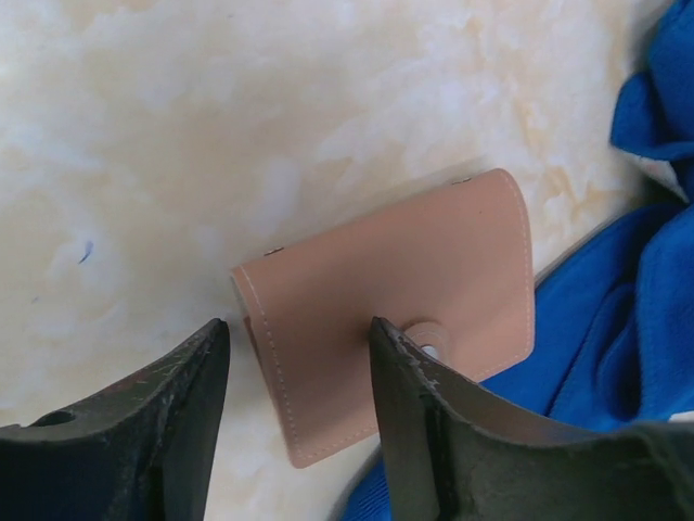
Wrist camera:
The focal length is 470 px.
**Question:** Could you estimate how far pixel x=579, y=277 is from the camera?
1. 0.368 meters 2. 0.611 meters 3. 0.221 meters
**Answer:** 3. 0.221 meters

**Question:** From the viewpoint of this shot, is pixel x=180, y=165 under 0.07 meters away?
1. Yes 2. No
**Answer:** 2. No

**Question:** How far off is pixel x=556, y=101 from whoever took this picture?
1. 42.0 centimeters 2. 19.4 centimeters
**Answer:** 2. 19.4 centimeters

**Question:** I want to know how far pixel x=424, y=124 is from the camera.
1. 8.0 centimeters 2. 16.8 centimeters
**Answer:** 2. 16.8 centimeters

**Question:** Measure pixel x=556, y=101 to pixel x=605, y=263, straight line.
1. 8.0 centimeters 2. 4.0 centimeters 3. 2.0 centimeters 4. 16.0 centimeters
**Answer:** 1. 8.0 centimeters

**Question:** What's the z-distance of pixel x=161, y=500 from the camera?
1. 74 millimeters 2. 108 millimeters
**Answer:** 1. 74 millimeters

